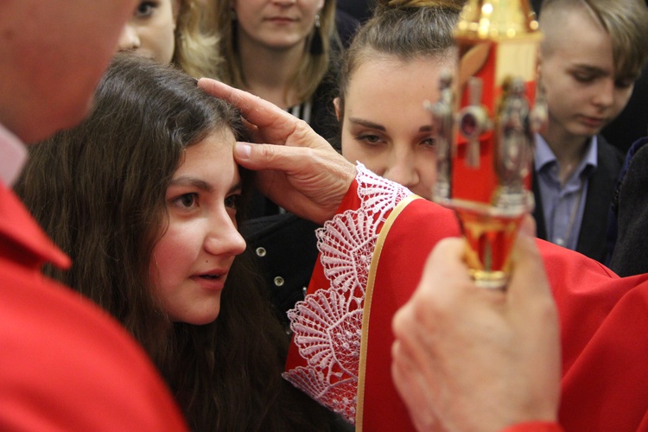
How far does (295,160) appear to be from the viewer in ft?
6.23

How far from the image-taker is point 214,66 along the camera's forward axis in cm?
287

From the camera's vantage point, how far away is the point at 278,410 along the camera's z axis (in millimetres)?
1957

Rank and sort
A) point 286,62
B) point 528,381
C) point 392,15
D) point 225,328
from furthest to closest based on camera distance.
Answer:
point 286,62
point 392,15
point 225,328
point 528,381

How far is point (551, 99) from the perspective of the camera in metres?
3.12

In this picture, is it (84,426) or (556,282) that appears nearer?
(84,426)

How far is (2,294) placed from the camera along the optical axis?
77 centimetres

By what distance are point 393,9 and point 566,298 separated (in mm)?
1171

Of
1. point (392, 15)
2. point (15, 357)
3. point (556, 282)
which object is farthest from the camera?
point (392, 15)

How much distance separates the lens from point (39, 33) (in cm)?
93

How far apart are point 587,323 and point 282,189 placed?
77 cm

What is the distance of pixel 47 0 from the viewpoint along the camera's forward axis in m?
0.92

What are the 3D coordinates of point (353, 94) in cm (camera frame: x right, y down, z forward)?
(8, -33, 238)

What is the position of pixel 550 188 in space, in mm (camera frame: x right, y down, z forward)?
(833, -100, 3193)

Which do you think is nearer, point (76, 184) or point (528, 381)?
point (528, 381)

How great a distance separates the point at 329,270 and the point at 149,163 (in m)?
0.44

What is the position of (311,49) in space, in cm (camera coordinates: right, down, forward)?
(-4, -60, 311)

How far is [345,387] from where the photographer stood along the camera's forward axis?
6.08ft

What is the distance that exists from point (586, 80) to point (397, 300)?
1659 millimetres

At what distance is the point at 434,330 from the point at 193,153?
3.09ft

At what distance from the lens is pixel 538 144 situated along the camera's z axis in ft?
10.4

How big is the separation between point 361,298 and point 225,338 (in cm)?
38

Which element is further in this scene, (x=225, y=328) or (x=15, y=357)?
(x=225, y=328)
